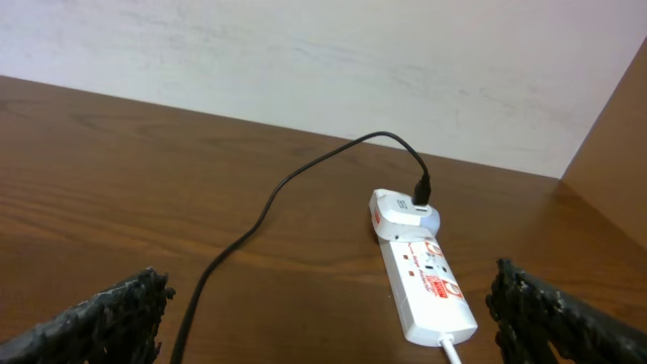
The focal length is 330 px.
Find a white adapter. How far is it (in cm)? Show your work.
Location: (398, 210)
Edges: (392, 285), (449, 265)
Span in the image = sqrt((449 - 392)^2 + (285 - 265)^2) = 60 px
True span: about 6.1 cm
Depth = focal length * true span / span in the image = 330 * 6.1 / 60 = 33.5 cm
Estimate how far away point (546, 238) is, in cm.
44.8
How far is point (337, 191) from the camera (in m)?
0.45
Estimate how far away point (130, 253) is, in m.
0.30
